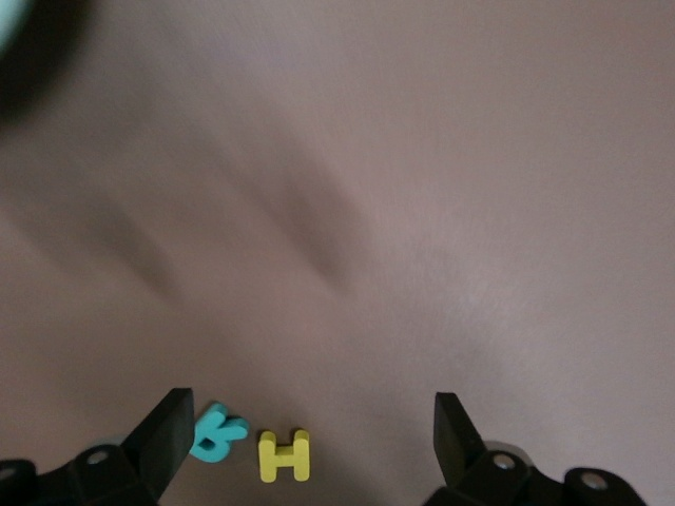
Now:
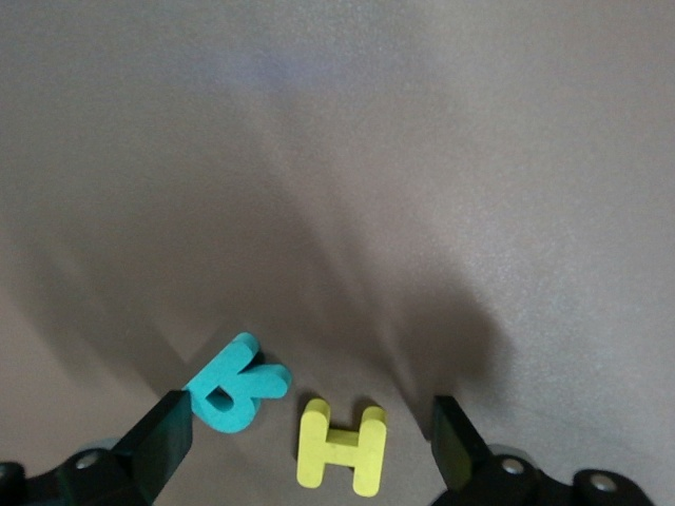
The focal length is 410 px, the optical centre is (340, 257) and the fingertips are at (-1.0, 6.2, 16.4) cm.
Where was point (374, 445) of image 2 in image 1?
[303, 452]
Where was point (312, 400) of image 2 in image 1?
[264, 432]
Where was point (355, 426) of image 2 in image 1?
[291, 442]
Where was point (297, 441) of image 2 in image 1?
[258, 458]
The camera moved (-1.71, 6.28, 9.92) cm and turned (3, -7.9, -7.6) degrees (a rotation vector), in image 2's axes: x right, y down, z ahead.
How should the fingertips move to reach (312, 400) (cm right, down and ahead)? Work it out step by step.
Match in image 1: (264, 432)
Lens distortion: small
Without the rotation = (264, 432) rotated by (-3, 7.9, 7.6) degrees = (296, 446)
Parallax in y = 446 - 400 = 46 px
Pixels from centre = 446 - 257 = 189 px
Depth = (focal length * move down - pixels from centre * move ahead) / parallax = (410 * 6.28 - 189 * 9.92) / 46 = (2574.8 - 1874.88) / 46 = 699.92 / 46 = 15.2 cm
Right of the camera = (x - centre x) * depth / focal length = (312 - 340) * 15.2 / 410 = -1.0 cm
Down from the camera = (y - centre y) * depth / focal length = (400 - 257) * 15.2 / 410 = 5.3 cm
Offset = (right, down, depth) - fingertips = (-1.0, 5.3, 15.2) - (-1.0, 6.2, 16.4) = (0.0, -0.9, -1.2) cm
Would the fingertips close on that exact spot? maybe
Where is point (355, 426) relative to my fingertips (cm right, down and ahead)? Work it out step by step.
Match in image 1: (291, 442)
Lens distortion: small
Without the rotation = (291, 442) rotated by (-3, 7.9, 7.6) degrees = (321, 462)
Parallax in y = 462 - 426 = 36 px
Pixels from centre = 462 - 257 = 205 px
Depth = (focal length * move down - pixels from centre * move ahead) / parallax = (410 * 6.28 - 205 * 9.92) / 36 = (2574.8 - 2033.6) / 36 = 541.2 / 36 = 15.0 cm
Right of the camera = (x - centre x) * depth / focal length = (355 - 340) * 15.0 / 410 = 0.5 cm
Down from the camera = (y - centre y) * depth / focal length = (426 - 257) * 15.0 / 410 = 6.2 cm
Offset = (right, down, depth) - fingertips = (0.5, 6.2, 15.0) - (-1.0, 6.2, 16.4) = (1.5, 0.0, -1.4) cm
Would the fingertips close on that exact spot? yes
